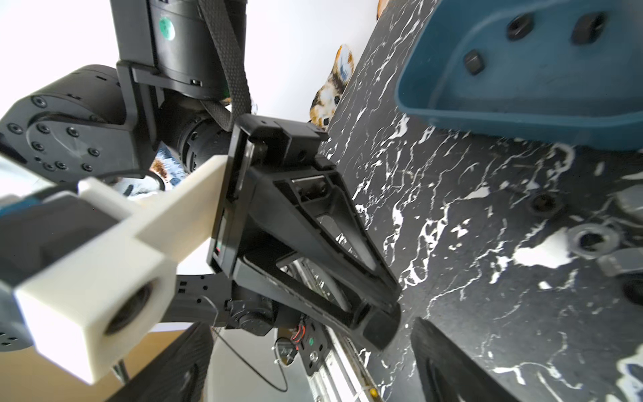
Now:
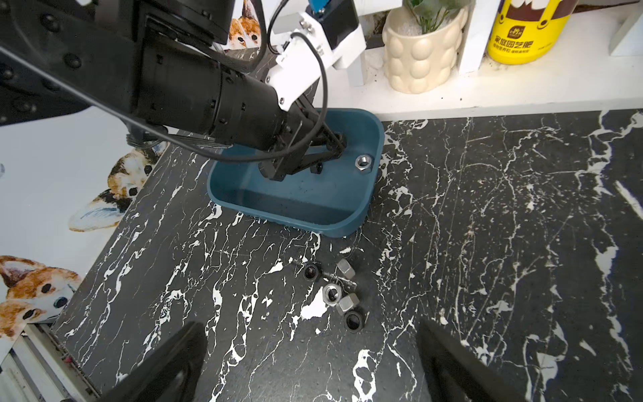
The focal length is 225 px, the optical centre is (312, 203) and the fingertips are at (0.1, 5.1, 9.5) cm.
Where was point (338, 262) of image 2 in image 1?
[617, 193]
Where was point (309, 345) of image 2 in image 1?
[524, 298]
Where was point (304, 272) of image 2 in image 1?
[530, 202]
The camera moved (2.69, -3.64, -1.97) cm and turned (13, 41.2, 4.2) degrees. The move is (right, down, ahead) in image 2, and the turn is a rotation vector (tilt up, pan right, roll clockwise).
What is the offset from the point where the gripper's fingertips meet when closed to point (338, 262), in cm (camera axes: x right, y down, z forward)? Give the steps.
In image 1: (617, 193)
Lens distortion: small, but non-square pixels can throw off triangulation
Depth ≈ 26.8 cm
Right of the camera ≈ 3.1 cm
Down from the camera ≈ 6.5 cm
Offset = (right, down, depth) - fingertips = (3.1, 6.5, 26.8) - (0.1, 5.1, 9.5) = (3.0, 1.4, 17.3) cm
Between the fingers? no
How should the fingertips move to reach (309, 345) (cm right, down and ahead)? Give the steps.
In image 1: (524, 298)
Lens distortion: small, but non-square pixels can throw off triangulation
Depth ≈ 26.3 cm
Right of the camera ≈ -0.3 cm
Down from the camera ≈ 15.5 cm
Offset = (right, down, depth) - fingertips = (-0.3, 15.5, 26.3) - (0.1, 5.1, 9.5) = (-0.4, 10.4, 16.8) cm
Between the fingers? no
